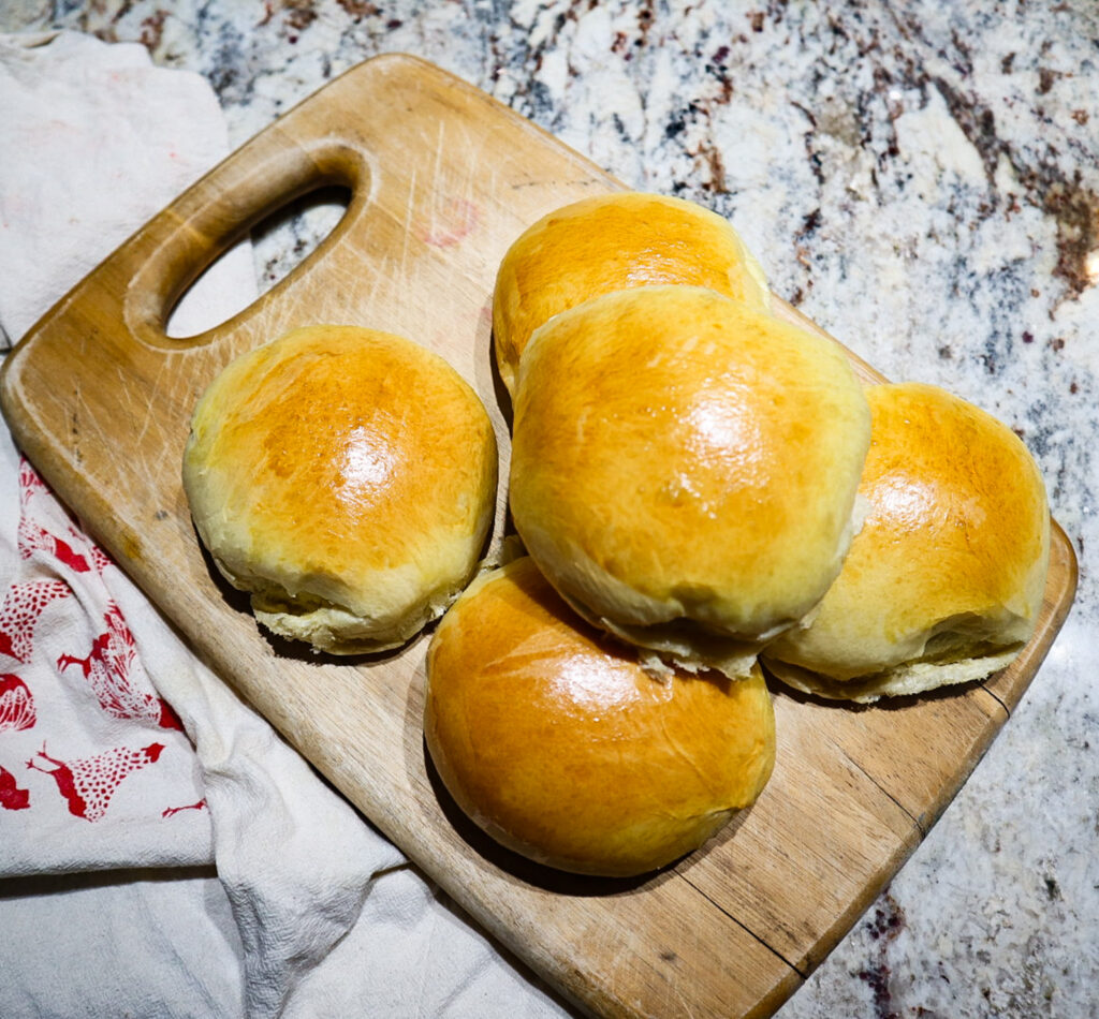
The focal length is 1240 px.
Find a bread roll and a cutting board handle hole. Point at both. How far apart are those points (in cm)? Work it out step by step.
Bread roll: pixel (685, 468), depth ~ 29.4 cm
Cutting board handle hole: pixel (258, 262), depth ~ 44.4 cm
Difference in the image plane ~ 15.7 cm
Depth difference = 44.4 - 29.4 = 15.0 cm
Straight-line distance = sqrt(difference in the image plane**2 + depth difference**2) = sqrt(15.7**2 + 15.0**2) = 21.7 cm
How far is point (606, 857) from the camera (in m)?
0.32
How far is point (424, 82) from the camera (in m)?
0.43
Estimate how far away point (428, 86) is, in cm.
43.4
